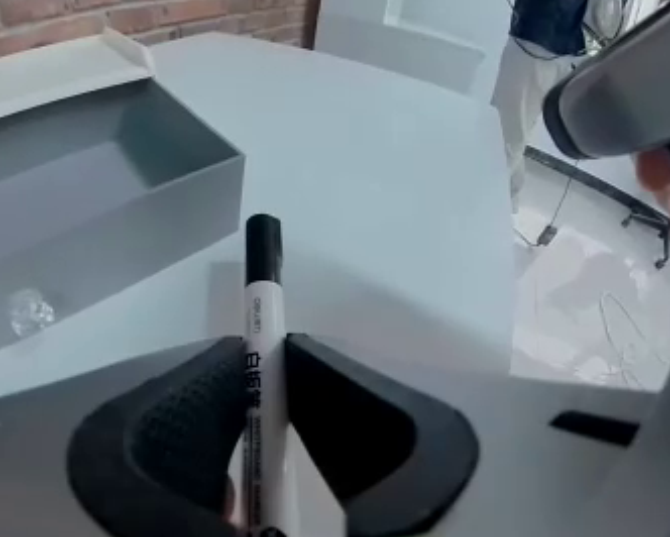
[request] Estimate how far from the lens the spot at pixel (489, 400) is. Answer in cm.
[reply] 15.2cm
[request] Estimate how far the box at (13, 206) lies from the black cap at (265, 249) in the physical scene. Answer in cm.
[reply] 17.5cm
[request] How far does the camera sit from the box at (13, 206) (cm)?
[reply] 12.6cm
